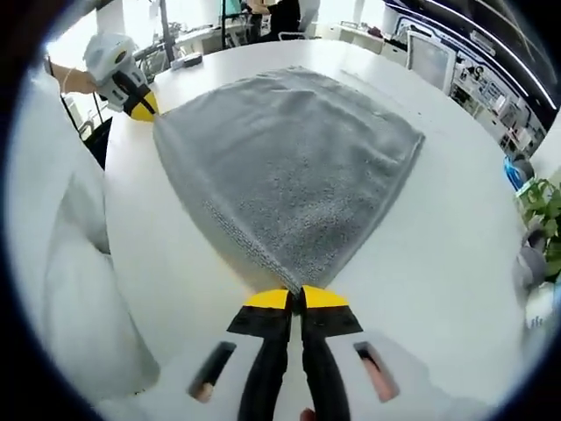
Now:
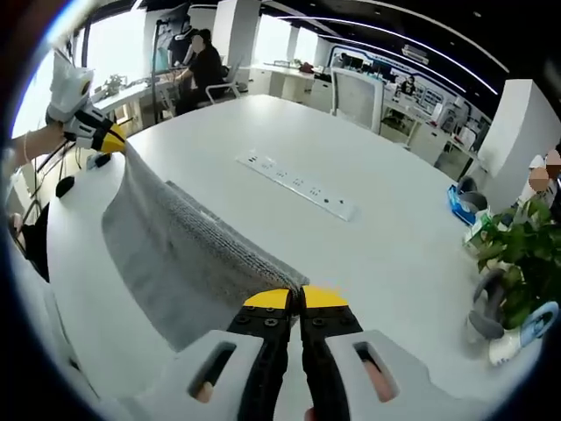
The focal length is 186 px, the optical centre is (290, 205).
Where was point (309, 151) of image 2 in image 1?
[399, 83]
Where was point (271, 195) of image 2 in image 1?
[379, 95]
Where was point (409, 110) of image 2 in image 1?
[474, 92]
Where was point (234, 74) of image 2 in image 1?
[306, 25]
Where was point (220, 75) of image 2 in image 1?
[292, 24]
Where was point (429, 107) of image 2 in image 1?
[491, 100]
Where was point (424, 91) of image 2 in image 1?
[489, 83]
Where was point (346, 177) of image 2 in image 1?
[431, 107]
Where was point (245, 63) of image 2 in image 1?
[315, 19]
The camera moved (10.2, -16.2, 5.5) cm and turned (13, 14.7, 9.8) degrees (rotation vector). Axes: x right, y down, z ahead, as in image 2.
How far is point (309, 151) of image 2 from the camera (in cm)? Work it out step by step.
In image 1: (399, 83)
Lens distortion: too large to triangulate
Depth ≈ 49.6 cm
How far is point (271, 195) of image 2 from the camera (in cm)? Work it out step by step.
In image 1: (379, 95)
Lens distortion: too large to triangulate
Depth ≈ 34.8 cm
